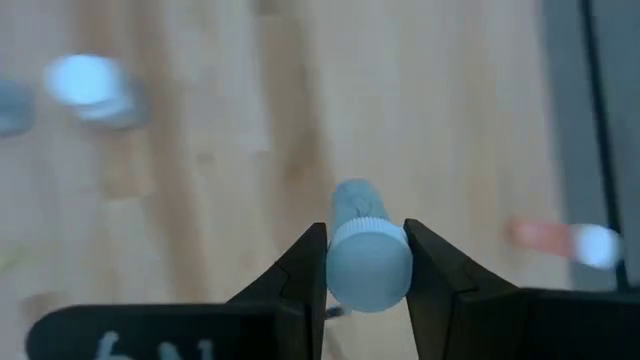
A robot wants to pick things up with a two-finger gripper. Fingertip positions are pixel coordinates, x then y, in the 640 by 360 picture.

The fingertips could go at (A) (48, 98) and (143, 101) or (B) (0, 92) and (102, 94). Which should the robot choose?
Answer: A

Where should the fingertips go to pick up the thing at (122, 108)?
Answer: [[58, 98], [135, 88]]

